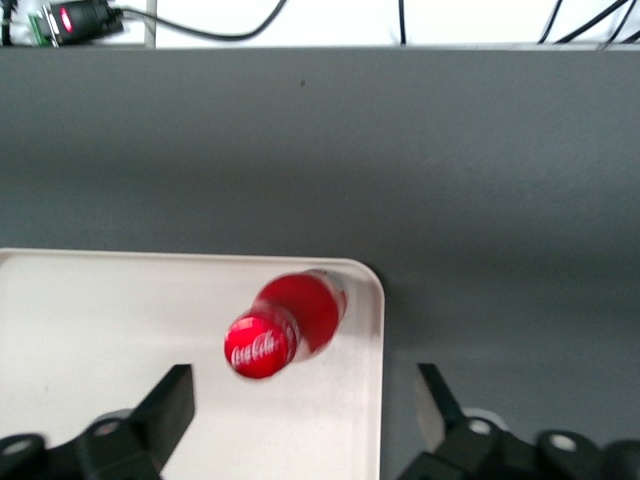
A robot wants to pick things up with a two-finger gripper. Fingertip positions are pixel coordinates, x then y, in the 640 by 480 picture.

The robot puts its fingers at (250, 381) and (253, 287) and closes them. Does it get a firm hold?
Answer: Yes

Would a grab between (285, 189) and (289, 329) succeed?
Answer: No

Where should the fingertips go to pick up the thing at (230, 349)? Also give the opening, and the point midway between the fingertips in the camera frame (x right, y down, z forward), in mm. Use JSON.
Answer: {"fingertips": [[236, 297], [304, 373]], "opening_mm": 57, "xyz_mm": [-30, 52, 213]}

